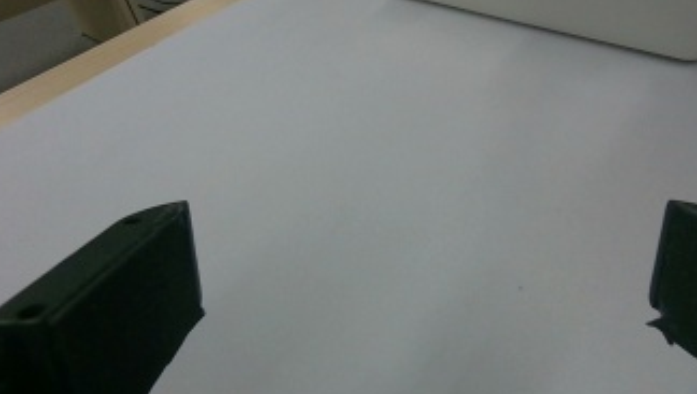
The camera's distance to the point at <541, 143> comes out to 11 inches.
The camera's distance to the point at <132, 336> comes out to 3 inches.
The camera's distance to the point at <474, 285> comes out to 8 inches.
The camera's distance to the point at <80, 270> comes out to 3 inches.
The camera's distance to the point at <691, 125> comes out to 10 inches.
The camera's distance to the point at <362, 48> comes out to 14 inches.
